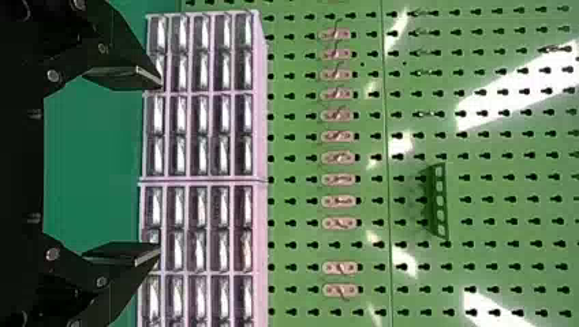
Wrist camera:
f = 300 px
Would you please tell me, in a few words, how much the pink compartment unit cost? Sorry, the photo can't show that.
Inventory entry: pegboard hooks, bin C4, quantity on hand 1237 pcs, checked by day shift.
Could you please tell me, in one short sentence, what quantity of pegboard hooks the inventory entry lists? The entry lists 1237 pcs on hand.
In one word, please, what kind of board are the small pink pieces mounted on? Pegboard
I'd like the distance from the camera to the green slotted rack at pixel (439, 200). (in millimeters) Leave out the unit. 628
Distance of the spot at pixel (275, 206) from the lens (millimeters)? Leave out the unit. 683
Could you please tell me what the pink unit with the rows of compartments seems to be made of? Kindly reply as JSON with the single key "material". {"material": "plastic"}
